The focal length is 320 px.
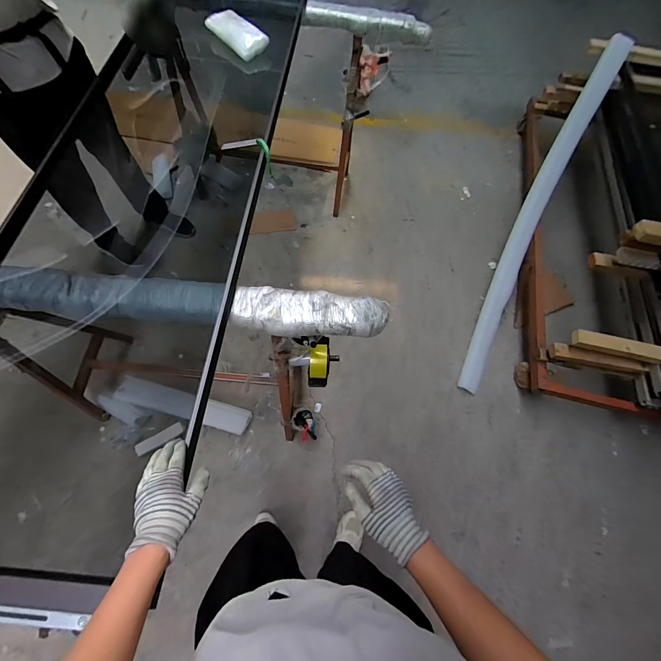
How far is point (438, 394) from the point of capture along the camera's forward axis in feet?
4.69

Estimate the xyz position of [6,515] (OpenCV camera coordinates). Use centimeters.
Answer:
(-126.5, 72.1, 123.9)

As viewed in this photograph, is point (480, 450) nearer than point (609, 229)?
Yes

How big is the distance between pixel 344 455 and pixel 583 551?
1043mm

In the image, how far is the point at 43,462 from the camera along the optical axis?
1.30m

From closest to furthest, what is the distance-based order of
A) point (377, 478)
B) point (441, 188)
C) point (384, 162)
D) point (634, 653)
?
1. point (377, 478)
2. point (634, 653)
3. point (441, 188)
4. point (384, 162)

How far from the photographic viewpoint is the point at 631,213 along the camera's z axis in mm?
1370

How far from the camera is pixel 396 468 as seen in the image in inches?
54.27

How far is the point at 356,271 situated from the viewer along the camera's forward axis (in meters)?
1.70

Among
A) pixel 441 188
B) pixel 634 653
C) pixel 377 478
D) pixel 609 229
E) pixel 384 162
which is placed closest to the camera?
pixel 377 478

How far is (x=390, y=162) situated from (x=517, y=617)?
2.40 m

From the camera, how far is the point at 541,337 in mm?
1355

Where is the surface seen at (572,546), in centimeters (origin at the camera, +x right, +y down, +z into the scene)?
(98.4, 88.0, 129.2)

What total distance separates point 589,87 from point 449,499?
1.91 m

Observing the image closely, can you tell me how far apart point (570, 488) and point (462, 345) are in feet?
2.43

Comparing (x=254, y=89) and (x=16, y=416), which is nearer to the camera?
(x=16, y=416)

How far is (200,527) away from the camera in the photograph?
4.076 ft

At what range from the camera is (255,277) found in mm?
1705

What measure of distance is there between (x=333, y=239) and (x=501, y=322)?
976 mm

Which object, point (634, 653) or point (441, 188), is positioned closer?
point (634, 653)

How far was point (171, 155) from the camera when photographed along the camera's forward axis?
1660 mm

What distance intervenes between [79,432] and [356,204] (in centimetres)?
179.1

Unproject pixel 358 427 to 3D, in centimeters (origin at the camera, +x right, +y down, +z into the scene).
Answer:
(12.1, 42.5, 138.8)
